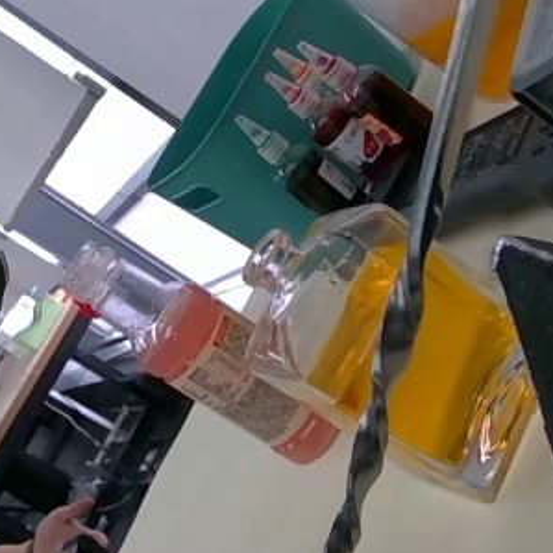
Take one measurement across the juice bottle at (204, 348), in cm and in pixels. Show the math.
Real span ≈ 19.1 cm
Edge pixels: (69, 266), (338, 430)
Apparent span = √((338 − 69)² + (430 − 266)²) = 315 px
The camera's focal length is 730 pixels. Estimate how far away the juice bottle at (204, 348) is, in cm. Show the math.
Depth = focal length × real span / apparent span = 730 × 19.1 / 315 = 44.3 cm
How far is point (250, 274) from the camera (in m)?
0.335
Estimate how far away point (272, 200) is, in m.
0.616
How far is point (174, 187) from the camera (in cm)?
66.1
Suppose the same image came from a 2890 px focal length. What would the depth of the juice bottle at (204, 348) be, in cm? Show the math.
Depth = focal length × real span / apparent span = 2890 × 19.1 / 315 = 175.2 cm
